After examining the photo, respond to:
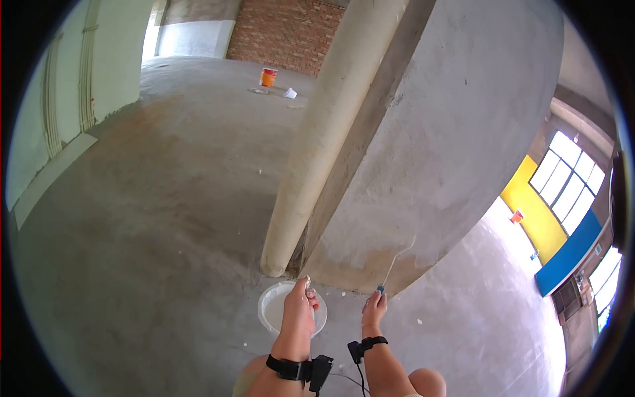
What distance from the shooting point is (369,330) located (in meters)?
0.457

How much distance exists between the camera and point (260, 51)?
5.151m

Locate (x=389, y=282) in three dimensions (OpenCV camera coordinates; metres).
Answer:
(0.313, 0.341, 0.784)

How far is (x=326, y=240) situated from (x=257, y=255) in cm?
36.3

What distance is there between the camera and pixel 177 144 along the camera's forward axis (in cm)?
119.8

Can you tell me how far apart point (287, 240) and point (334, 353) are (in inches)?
19.77

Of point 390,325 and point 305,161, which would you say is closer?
point 305,161

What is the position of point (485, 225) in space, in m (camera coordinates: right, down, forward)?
(2.301, 0.315, 2.045)

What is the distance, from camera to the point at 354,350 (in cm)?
44.6

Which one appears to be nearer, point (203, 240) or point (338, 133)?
point (338, 133)

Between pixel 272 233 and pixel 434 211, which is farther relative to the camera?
pixel 272 233

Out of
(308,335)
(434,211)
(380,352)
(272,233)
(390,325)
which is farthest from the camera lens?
(390,325)

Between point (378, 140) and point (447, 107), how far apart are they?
0.190 meters

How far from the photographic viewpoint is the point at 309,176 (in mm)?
478

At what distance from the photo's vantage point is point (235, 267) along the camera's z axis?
0.776 meters

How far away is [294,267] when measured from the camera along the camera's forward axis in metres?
0.855

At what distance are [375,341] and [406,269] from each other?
383mm

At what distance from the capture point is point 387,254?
0.680 meters

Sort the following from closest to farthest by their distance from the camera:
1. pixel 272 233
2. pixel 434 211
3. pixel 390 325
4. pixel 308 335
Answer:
pixel 308 335 → pixel 434 211 → pixel 272 233 → pixel 390 325

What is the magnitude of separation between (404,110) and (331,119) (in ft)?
0.530

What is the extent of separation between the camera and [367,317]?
483mm

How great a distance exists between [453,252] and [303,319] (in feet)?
5.102

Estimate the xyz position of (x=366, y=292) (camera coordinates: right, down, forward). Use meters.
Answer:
(0.230, 0.410, 0.845)
